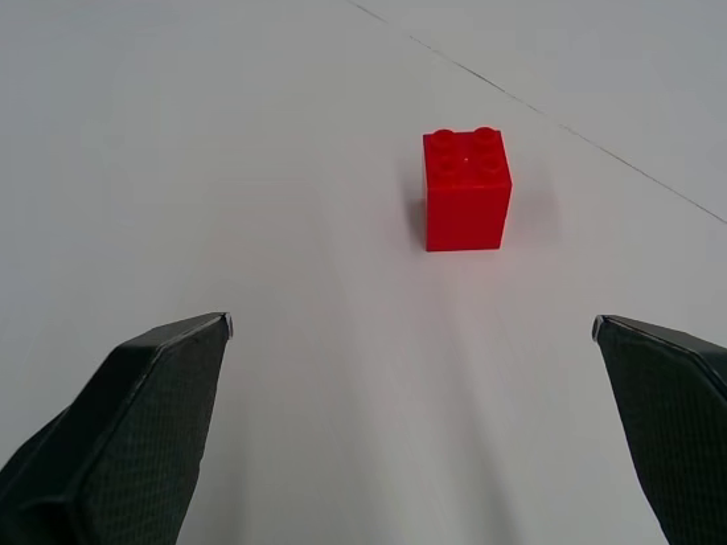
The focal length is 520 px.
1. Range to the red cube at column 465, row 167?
around 19.5 centimeters
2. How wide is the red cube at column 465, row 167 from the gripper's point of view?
around 3.1 centimeters
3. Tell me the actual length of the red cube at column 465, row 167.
around 4.6 centimeters
